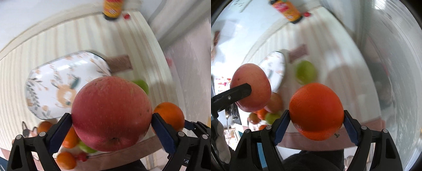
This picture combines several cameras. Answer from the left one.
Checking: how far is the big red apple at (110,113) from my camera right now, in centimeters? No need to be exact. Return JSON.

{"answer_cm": 8}

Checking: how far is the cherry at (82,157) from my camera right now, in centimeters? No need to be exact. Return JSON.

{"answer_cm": 23}

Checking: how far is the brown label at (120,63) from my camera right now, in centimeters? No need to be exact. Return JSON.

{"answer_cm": 28}

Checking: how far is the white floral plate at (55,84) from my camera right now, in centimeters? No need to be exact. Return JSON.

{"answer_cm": 26}

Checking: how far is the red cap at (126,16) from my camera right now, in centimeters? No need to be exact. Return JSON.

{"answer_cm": 28}

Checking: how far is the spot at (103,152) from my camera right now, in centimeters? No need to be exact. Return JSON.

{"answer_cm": 24}

